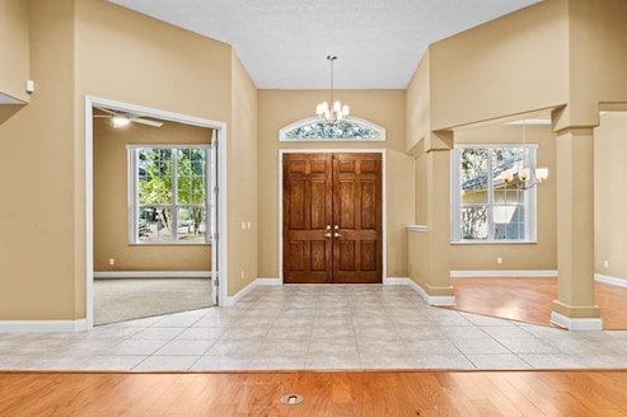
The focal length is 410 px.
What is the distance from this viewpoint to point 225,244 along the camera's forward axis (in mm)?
5876

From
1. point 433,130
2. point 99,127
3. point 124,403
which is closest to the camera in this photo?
point 124,403

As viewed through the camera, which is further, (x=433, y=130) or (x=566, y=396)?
(x=433, y=130)

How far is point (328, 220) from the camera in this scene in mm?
7788

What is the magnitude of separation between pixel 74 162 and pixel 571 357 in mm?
5335

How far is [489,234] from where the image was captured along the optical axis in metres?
9.02

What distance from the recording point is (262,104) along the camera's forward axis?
7844mm

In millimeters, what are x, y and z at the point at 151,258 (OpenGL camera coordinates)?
(-3534, -1110, -9035)

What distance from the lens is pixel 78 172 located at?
4612 mm

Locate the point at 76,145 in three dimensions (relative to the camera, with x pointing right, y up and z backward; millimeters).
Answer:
(-2610, 691, -4608)

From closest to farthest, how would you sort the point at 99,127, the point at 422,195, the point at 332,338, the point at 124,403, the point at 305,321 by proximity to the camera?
the point at 124,403, the point at 332,338, the point at 305,321, the point at 422,195, the point at 99,127

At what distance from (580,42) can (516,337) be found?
3.25 m

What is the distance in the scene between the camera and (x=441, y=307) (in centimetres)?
568

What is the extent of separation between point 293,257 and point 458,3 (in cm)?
495

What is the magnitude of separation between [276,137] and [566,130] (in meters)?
4.84

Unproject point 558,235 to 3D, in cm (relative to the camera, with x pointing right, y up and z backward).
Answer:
(289, -32, -471)

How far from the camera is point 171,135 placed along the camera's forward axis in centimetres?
913

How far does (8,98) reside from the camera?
4397mm

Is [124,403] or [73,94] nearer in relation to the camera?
[124,403]

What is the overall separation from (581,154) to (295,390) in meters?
3.95

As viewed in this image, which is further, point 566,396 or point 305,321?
point 305,321

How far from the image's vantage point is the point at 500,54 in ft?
16.6

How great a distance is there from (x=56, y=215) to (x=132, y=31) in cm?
235
